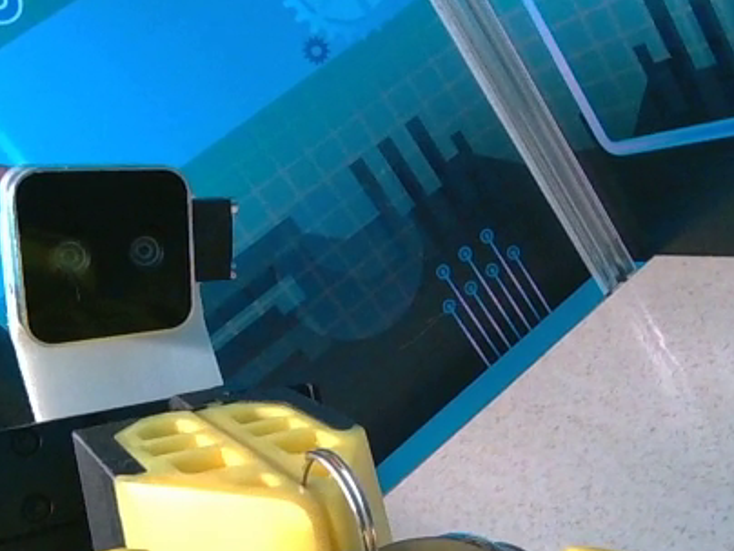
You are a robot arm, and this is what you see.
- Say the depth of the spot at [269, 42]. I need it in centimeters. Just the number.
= 79.0
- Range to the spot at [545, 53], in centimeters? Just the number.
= 82.4
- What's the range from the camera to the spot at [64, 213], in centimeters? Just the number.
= 16.3
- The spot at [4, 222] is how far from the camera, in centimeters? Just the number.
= 16.5
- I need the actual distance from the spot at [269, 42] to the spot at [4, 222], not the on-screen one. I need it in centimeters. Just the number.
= 67.0
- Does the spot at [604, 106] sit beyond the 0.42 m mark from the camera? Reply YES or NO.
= YES
